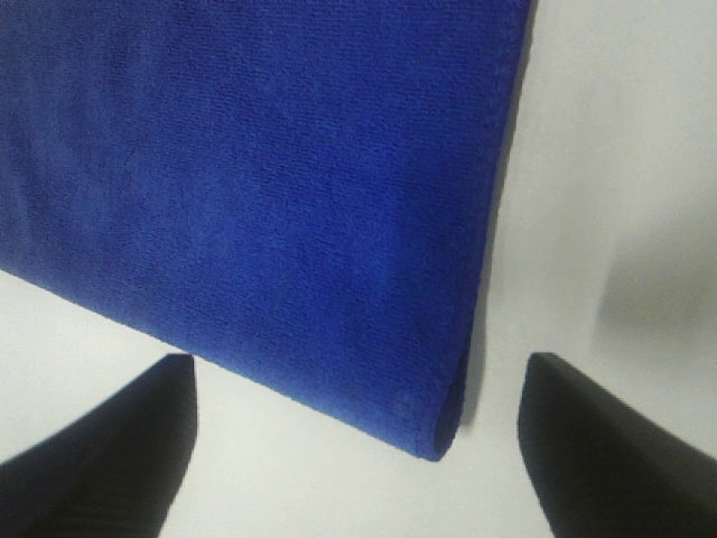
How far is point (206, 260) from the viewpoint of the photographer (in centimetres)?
20.9

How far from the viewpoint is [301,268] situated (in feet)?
0.616

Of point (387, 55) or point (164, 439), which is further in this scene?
point (387, 55)

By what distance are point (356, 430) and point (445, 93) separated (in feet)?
0.381

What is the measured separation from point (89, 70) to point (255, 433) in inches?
6.15

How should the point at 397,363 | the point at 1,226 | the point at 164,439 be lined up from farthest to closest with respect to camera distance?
the point at 1,226, the point at 397,363, the point at 164,439

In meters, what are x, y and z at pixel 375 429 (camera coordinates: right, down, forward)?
(0.006, 0.059, 0.183)

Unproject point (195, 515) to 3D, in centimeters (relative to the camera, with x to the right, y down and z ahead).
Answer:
(-7.2, 11.6, 24.8)

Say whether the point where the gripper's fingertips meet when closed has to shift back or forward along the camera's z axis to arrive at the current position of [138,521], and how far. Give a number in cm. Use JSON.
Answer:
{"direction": "back", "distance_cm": 2.9}

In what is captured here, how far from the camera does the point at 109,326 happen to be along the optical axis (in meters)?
0.250

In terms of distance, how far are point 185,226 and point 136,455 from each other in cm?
13.2

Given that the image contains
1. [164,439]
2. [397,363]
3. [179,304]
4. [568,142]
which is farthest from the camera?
[179,304]

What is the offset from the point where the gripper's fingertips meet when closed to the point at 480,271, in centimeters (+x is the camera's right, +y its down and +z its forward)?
(3.4, -2.5, 3.9)

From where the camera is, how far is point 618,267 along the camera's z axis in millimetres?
144

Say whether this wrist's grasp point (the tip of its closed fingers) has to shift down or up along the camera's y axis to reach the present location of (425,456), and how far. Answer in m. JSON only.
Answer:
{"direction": "down", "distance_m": 0.033}

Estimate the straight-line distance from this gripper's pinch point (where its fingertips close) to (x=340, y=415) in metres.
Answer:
0.076

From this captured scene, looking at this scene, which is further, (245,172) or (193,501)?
(193,501)

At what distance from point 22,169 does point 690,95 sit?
0.260 m

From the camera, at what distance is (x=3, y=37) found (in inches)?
9.63

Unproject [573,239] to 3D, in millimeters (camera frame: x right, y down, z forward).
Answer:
(56, -3, 147)

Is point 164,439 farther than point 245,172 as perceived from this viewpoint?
No

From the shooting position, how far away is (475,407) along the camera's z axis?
0.563 feet

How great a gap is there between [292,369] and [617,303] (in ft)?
0.354

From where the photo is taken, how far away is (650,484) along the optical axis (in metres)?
0.075

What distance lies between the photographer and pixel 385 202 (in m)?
0.168

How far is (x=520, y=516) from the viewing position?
0.172m
